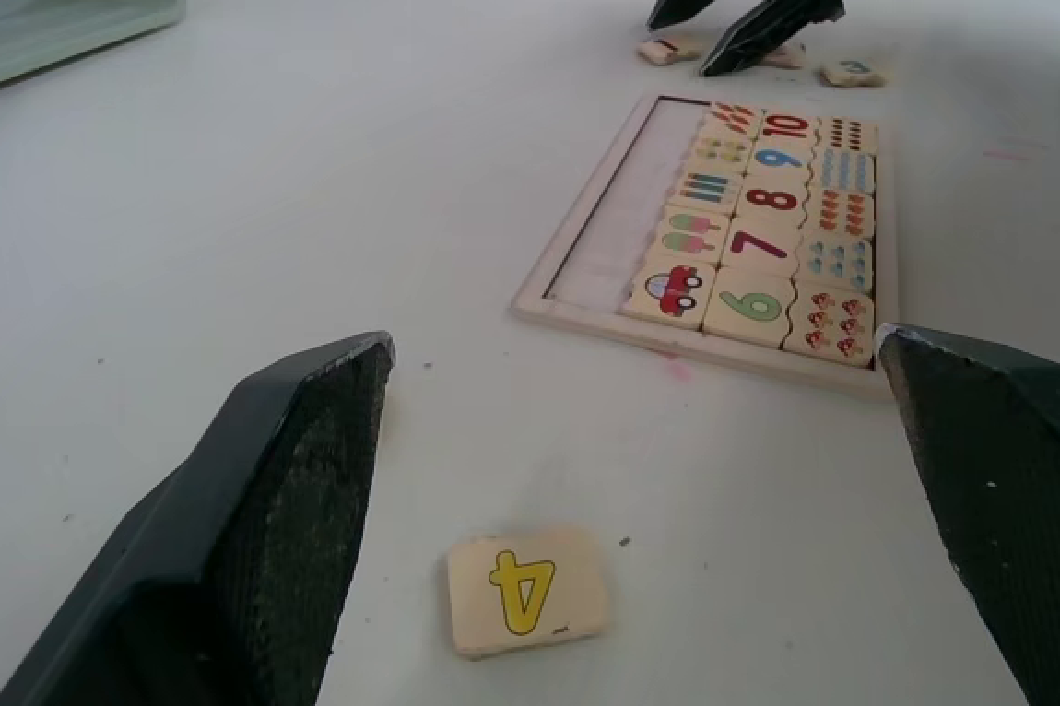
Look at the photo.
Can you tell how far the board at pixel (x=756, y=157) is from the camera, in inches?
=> about 13.1 inches
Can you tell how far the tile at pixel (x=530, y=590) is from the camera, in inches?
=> about 6.6 inches
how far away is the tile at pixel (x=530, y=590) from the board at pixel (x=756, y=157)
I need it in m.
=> about 0.231 metres
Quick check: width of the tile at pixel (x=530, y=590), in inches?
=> about 1.4 inches
